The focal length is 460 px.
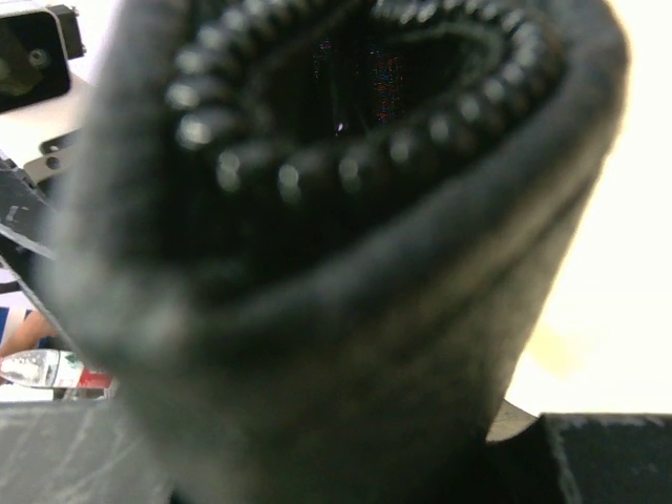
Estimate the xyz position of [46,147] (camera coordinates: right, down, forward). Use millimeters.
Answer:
(-132, -48, 221)

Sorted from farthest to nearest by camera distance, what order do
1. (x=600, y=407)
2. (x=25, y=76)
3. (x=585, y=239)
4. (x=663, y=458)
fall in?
(x=585, y=239) > (x=600, y=407) > (x=25, y=76) > (x=663, y=458)

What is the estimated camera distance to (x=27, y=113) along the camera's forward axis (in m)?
0.223

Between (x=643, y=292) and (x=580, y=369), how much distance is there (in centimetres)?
5.7

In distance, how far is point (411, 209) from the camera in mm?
52

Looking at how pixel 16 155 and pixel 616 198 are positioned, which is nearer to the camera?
pixel 16 155

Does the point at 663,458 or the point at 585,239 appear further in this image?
the point at 585,239

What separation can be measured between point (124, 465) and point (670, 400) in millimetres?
265

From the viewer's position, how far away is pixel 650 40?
0.258 meters

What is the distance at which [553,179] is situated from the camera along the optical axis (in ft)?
0.174

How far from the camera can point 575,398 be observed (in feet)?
0.823

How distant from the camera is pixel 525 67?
0.056 meters

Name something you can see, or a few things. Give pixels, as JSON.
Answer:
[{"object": "case", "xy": [348, 263]}]

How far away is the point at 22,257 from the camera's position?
0.642 feet

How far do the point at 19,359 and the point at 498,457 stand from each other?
98.1 centimetres

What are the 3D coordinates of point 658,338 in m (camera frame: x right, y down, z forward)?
(0.170, 0.046, 0.223)

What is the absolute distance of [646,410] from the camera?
0.723 feet

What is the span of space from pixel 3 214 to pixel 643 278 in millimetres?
302
